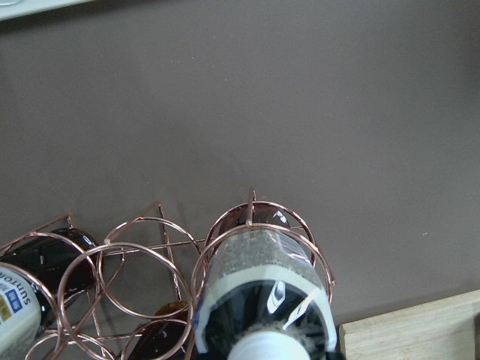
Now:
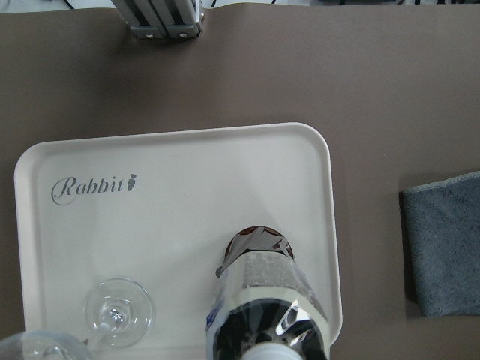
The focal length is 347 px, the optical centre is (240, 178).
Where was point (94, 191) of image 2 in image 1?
out of view
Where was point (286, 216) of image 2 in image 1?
out of view
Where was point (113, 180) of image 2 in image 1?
out of view
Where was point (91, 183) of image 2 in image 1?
out of view
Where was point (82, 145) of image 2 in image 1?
out of view
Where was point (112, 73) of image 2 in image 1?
out of view
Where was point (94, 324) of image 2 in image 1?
out of view
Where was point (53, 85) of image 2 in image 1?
out of view
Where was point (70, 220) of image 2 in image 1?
out of view
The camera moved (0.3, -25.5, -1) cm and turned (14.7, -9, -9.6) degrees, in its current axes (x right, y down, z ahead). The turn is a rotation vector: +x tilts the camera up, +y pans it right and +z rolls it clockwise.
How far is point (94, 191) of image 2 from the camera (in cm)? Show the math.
Same point in image 1: out of view, so can't triangulate
Depth by eye ≈ 34.6 cm
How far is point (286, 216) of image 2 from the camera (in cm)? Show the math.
Same point in image 1: out of view, so can't triangulate
Depth by eye ≈ 33.9 cm
